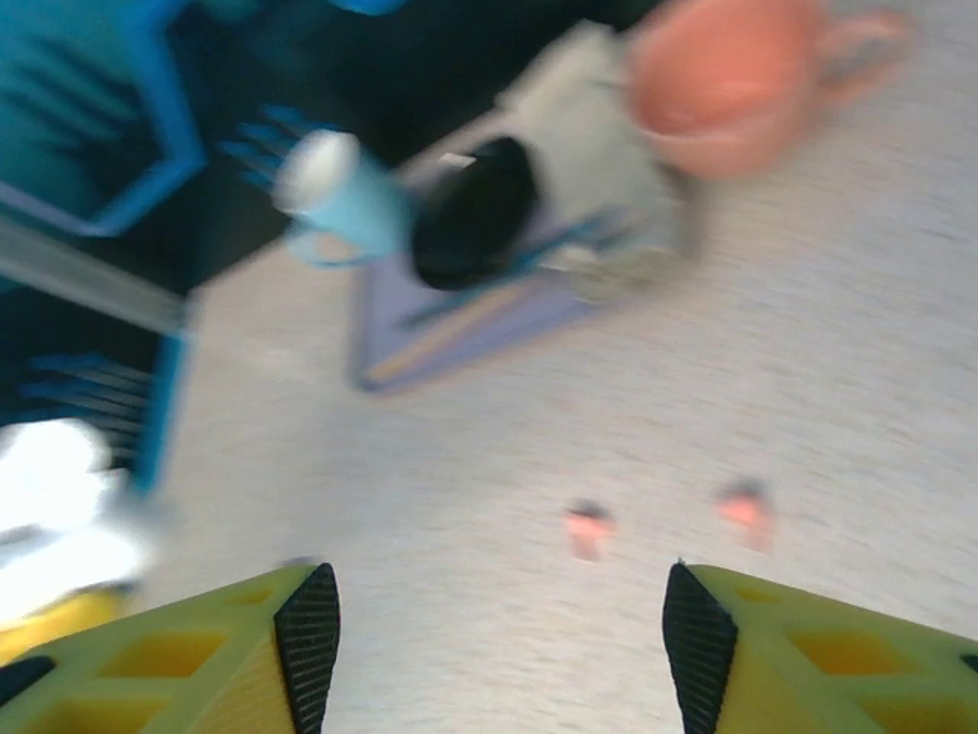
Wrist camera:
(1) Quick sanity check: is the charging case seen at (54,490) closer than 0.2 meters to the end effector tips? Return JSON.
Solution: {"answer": true}
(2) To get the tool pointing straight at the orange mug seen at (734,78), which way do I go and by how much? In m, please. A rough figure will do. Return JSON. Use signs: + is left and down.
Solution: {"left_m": -0.16, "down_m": -0.07}
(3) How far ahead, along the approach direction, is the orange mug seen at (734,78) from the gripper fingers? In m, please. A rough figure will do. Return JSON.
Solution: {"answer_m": 0.37}
